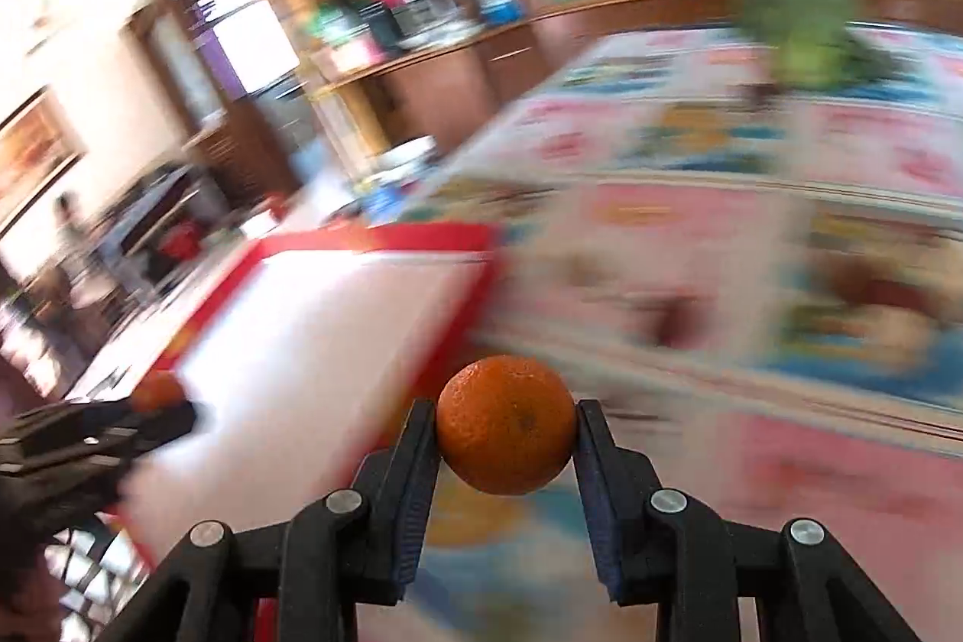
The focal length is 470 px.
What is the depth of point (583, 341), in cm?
21.7
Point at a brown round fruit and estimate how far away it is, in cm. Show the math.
Position in the image: (504, 416)
Edge pixels: (436, 425), (575, 425)
Size in pixels = 575 - 436 = 139 px
Real size: about 3.2 cm
Depth = focal length * real size / size in pixels = 470 * 3.2 / 139 = 10.8 cm
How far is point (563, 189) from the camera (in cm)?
32.8
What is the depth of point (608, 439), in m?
0.096
